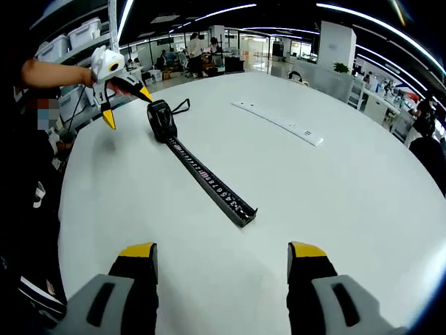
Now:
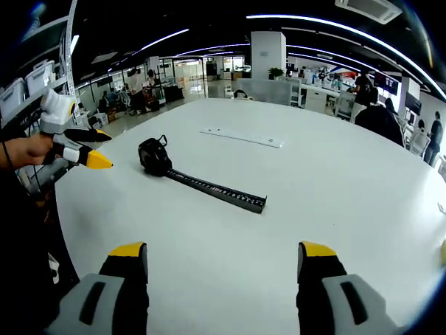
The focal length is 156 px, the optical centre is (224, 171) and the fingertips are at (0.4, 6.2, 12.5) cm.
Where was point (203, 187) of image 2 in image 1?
[192, 167]
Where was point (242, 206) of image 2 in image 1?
[223, 209]
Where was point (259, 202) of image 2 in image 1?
[244, 213]
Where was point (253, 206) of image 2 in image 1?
[234, 216]
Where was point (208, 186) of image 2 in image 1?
[199, 168]
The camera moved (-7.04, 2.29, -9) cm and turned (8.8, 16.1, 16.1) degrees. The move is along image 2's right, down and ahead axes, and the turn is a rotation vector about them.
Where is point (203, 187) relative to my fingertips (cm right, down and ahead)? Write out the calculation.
Match in image 1: (192, 167)
Lens distortion: small
Corrected for the turn = (192, 167) rotated by (-8.8, -16.1, -16.1) degrees = (146, 209)
Disparity in x = 146 - 203 = -57 px
Pixels from centre = 146 - 224 = -78 px
Depth = (focal length * move right - pixels from centre * move ahead) / disparity = (156 * (-7.04) - (-78) * (-9)) / (-57) = (-1098.24 - 702) / (-57) = -1800.24 / (-57) = 31.6 cm
Right of the camera = (x - centre x) * depth / focal length = (203 - 224) * 31.6 / 156 = -4.3 cm
Down from the camera = (y - centre y) * depth / focal length = (187 - 171) * 31.6 / 156 = 3.2 cm
From the fingertips = (right, down, depth) - fingertips = (-4.3, 3.2, 31.6) - (0.4, 6.2, 12.5) = (-4.7, -3.0, 19.1) cm
Would closing now pinch that exact spot? no
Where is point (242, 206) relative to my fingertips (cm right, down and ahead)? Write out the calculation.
Match in image 1: (223, 209)
Lens distortion: small
Corrected for the turn = (223, 209) rotated by (-8.8, -16.1, -16.1) degrees = (193, 242)
Disparity in x = 193 - 242 = -49 px
Pixels from centre = 193 - 224 = -31 px
Depth = (focal length * move right - pixels from centre * move ahead) / disparity = (156 * (-7.04) - (-31) * (-9)) / (-49) = (-1098.24 - 279) / (-49) = -1377.24 / (-49) = 28.1 cm
Right of the camera ≈ 3.3 cm
Down from the camera ≈ 6.5 cm
From the fingertips = (right, down, depth) - fingertips = (3.3, 6.5, 28.1) - (0.4, 6.2, 12.5) = (2.9, 0.3, 15.6) cm
Would closing now pinch that exact spot? no
